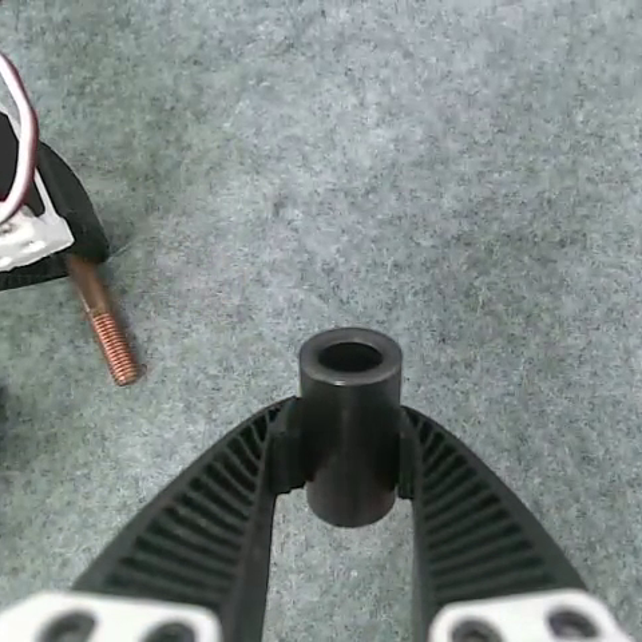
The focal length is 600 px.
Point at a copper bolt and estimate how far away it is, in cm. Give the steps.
Location: (94, 293)
Endpoints: (78, 257), (130, 383)
Span in the image = sqrt((130 - 78)^2 + (383 - 257)^2) = 136 px
Real span ≈ 5.1 cm
Depth = focal length * real span / span in the image = 600 * 5.1 / 136 = 22.5 cm
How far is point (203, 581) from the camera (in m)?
0.08
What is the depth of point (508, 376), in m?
0.22
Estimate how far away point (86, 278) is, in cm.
22.6
